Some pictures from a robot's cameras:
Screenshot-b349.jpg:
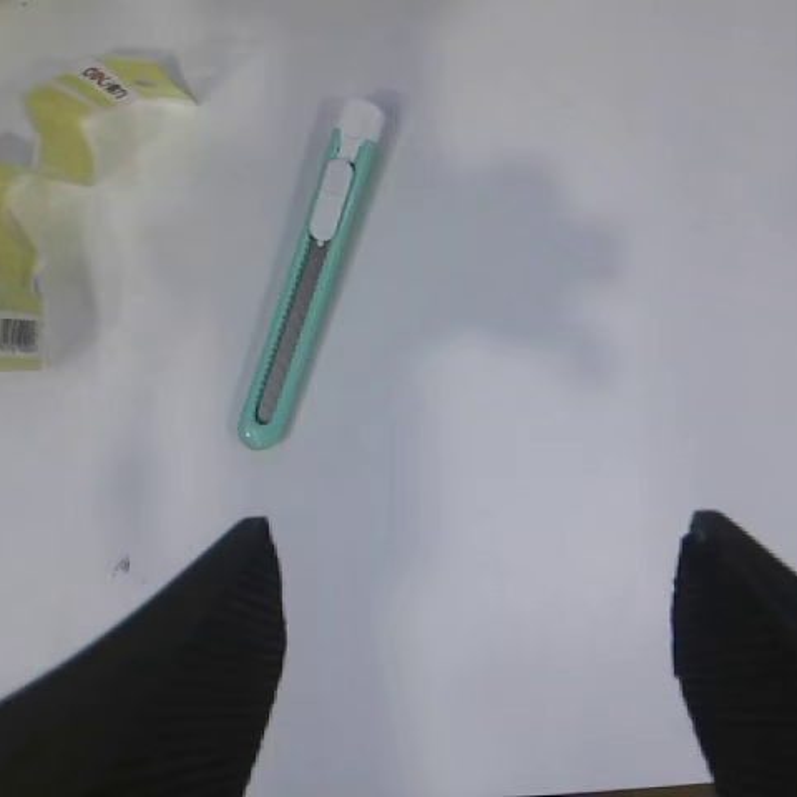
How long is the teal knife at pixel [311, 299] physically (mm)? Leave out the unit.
126
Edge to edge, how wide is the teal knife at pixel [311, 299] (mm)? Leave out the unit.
18
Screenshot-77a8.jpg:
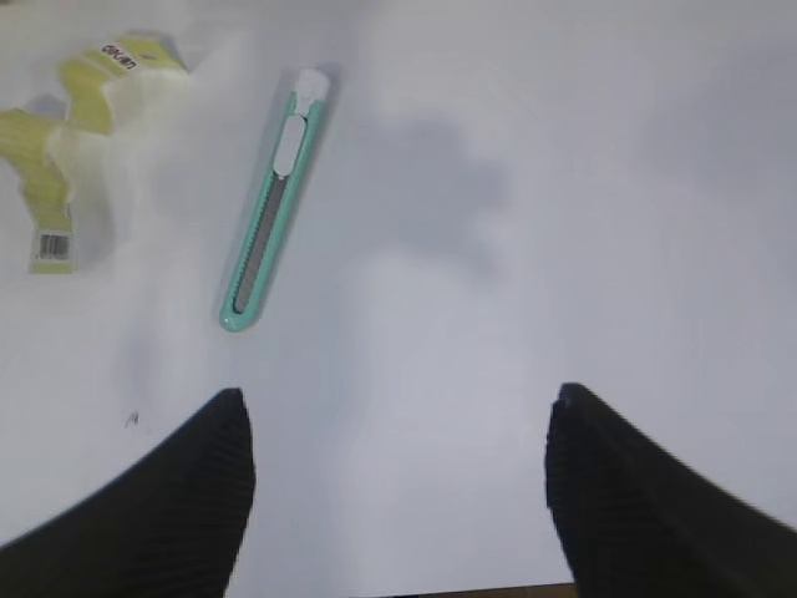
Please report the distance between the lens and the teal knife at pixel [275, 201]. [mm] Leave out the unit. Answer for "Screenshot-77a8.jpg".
283
